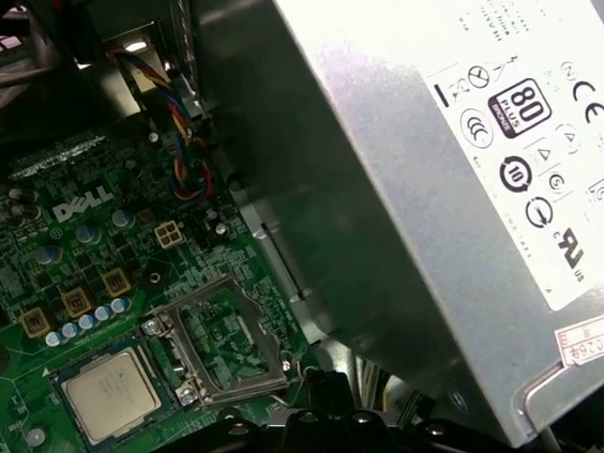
the cpu width, estimated: 3.4 cm.
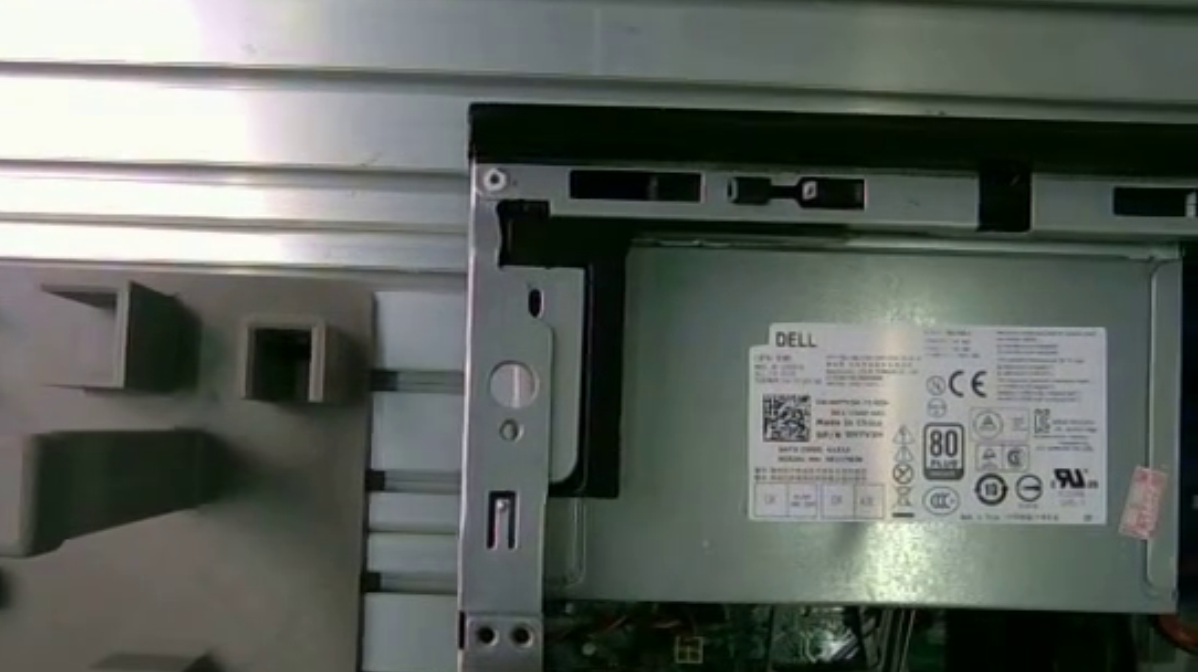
the white label width, estimated: 4.2 cm.
